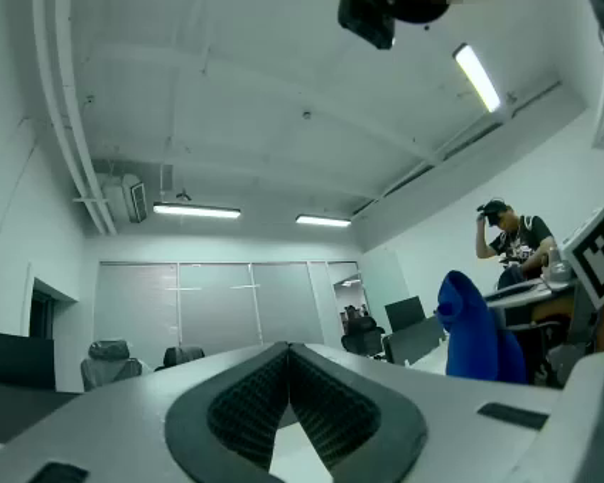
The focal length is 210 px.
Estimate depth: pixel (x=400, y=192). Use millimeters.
4331 mm.
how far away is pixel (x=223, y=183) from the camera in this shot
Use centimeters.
337.0 cm.
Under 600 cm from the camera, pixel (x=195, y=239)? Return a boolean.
True
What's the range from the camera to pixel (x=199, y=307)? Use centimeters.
279.6 cm.
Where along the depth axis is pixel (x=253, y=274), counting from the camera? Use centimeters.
344.5 cm.
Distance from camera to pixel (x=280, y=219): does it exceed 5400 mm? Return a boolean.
False
